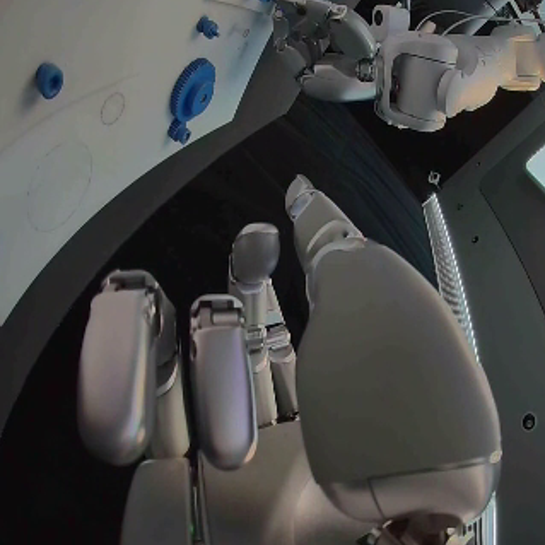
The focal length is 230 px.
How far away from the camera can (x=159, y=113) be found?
0.205 m

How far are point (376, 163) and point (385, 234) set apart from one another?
0.966 metres

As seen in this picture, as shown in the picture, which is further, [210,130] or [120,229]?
[210,130]

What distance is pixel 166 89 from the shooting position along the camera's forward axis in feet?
0.624

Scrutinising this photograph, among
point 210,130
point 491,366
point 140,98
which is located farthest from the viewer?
point 491,366

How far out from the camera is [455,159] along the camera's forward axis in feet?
7.129

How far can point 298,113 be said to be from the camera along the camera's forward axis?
1613 mm

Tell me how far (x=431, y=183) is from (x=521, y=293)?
70.96 inches

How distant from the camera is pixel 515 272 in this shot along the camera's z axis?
3.605ft

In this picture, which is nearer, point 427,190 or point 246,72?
point 246,72

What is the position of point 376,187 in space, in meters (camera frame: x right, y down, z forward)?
(0.943, -0.648, 1.923)

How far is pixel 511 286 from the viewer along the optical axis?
3.585 ft

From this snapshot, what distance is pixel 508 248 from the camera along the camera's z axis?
1225 mm

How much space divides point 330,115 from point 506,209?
1865mm

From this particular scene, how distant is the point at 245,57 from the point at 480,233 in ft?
7.749

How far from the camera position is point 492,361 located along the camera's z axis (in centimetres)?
102.9

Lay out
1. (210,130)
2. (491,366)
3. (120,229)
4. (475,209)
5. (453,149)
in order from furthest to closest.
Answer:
1. (453,149)
2. (475,209)
3. (491,366)
4. (210,130)
5. (120,229)

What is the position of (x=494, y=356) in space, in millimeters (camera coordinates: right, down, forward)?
(1487, 456, 1032)

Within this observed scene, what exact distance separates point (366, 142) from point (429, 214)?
1093mm

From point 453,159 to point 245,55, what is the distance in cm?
313.2

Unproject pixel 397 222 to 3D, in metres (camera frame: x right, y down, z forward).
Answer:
(1.125, -0.377, 1.873)

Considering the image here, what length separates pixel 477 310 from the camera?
1.316 m

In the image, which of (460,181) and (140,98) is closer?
(140,98)
